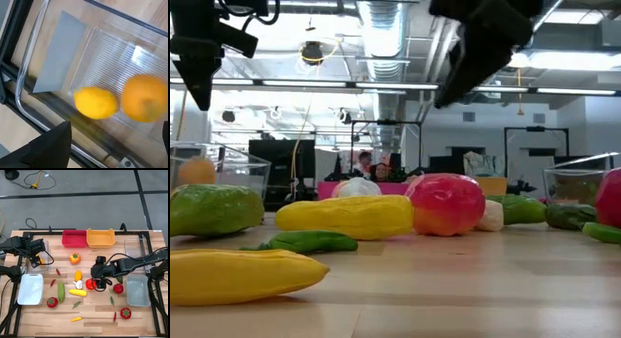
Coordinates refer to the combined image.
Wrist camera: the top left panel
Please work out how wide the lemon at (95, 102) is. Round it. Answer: 6 centimeters
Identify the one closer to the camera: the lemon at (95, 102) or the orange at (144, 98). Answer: the orange
